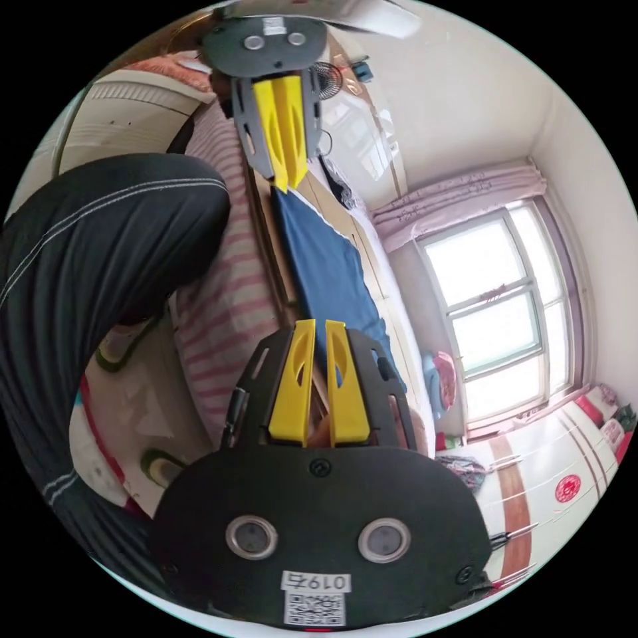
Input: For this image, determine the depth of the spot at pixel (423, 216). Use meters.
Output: 2.404 m.
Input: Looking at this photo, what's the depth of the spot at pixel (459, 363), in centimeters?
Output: 265.9 cm.
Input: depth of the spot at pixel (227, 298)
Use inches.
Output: 13.7 in.
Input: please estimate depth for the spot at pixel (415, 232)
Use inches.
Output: 99.0 in.
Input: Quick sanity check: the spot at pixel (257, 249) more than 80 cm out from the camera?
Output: No.
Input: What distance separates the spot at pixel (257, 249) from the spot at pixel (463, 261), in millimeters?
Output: 3720 mm.
